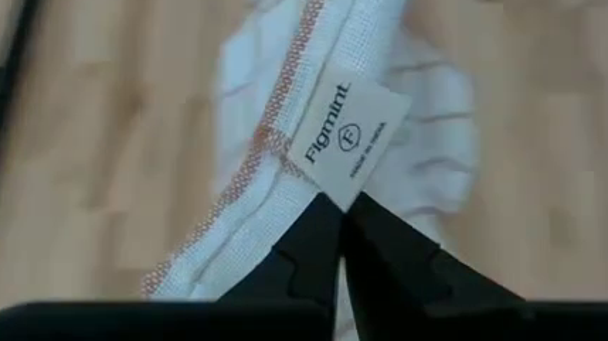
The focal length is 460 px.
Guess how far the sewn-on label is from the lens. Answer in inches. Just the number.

4

